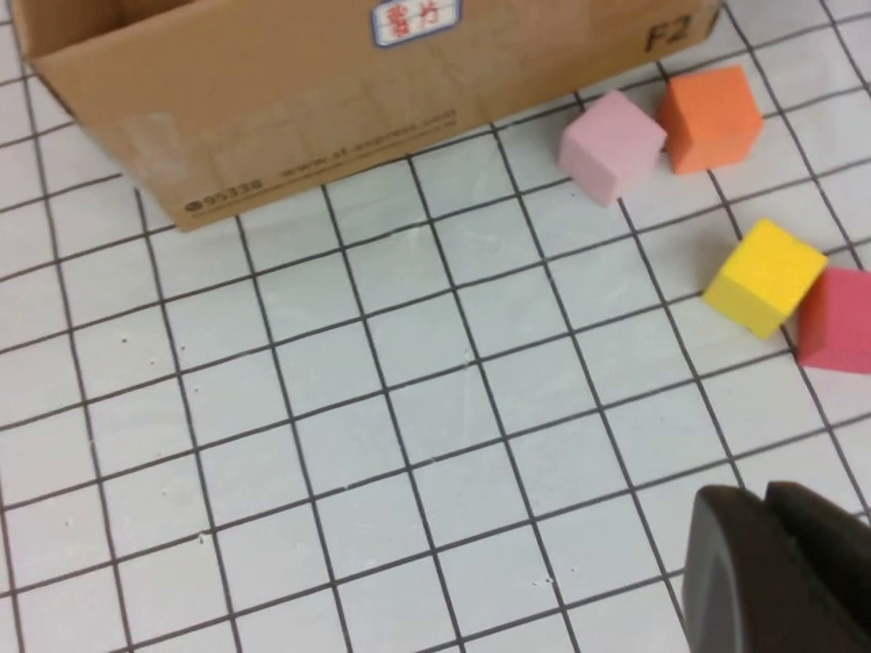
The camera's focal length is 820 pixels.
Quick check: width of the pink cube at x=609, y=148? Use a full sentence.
The real-world width of the pink cube at x=609, y=148 is close to 4.6 cm.

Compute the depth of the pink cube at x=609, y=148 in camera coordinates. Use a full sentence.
From where the picture was taken, the pink cube at x=609, y=148 is about 40.1 cm away.

